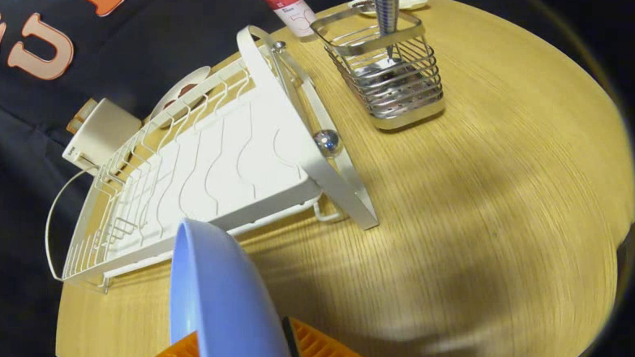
What distance is the cream box at (x=100, y=135) from the camera at? Roughly is fine.
Answer: 0.45 m from the camera.
Which sits closer to the camera, the spot at pixel (x=469, y=152) or the spot at pixel (x=412, y=284), in this frame?
Answer: The nearer one is the spot at pixel (x=412, y=284).
Tell me how far into the scene the spot at pixel (x=448, y=118) sits, measured from the camera. Roughly is fine.
Answer: It's about 0.21 m away.
Depth of the spot at pixel (x=186, y=83) minus depth of the spot at pixel (x=352, y=242)? Roughly is fine.
Answer: 0.38 m.
